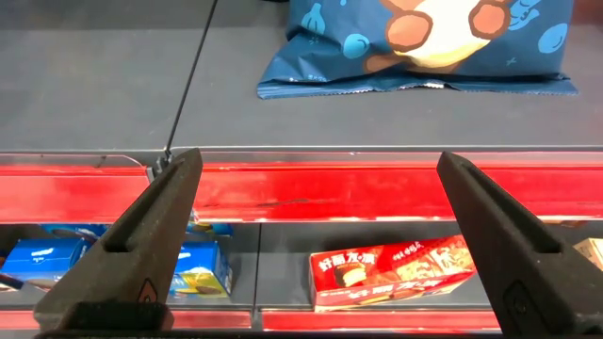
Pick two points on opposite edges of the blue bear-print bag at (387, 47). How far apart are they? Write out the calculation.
Physical span ≈ 16.7 cm
Edge pixels: (281, 49), (565, 45)
Span in the image = √((565 - 281)² + (49 - 45)²) = 284 px
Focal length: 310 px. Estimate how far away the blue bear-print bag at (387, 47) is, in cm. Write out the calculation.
Depth = focal length × physical span / span in the image = 310 × 16.7 / 284 = 18.2 cm
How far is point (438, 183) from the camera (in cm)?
18.1
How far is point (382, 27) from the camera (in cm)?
16.6
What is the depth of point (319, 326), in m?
0.50
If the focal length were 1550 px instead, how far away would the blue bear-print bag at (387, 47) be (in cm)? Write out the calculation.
Depth = focal length × physical span / span in the image = 1550 × 16.7 / 284 = 91.1 cm
